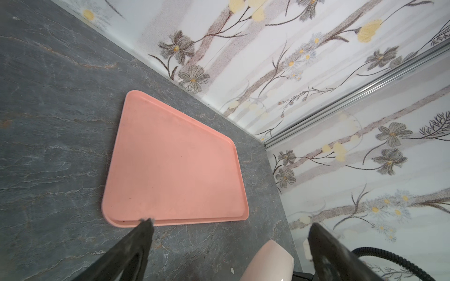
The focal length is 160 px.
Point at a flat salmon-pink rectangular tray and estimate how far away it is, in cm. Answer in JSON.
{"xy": [170, 158], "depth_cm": 35.7}
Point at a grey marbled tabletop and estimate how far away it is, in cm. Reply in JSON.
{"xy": [48, 146], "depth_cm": 21.5}
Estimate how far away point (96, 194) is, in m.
0.232
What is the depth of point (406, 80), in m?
0.665
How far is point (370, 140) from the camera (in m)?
0.677
